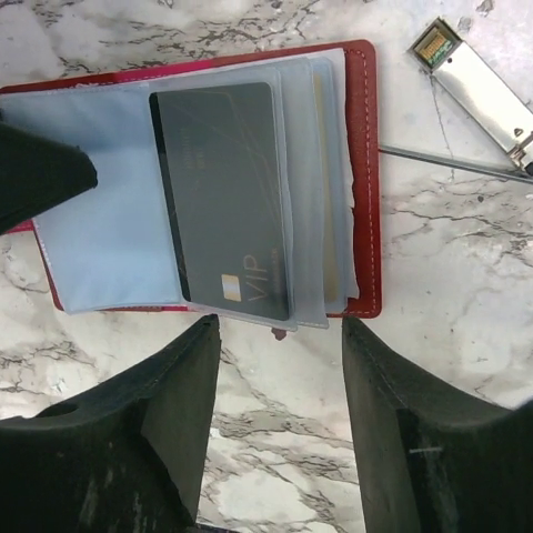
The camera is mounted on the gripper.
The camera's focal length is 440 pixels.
- the thin dark card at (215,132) side-to-side offset relative to the gripper (centimeters; use signs: + is left): 2.1
- TCP to the thin dark card along tool axis (centimeters): 4.7
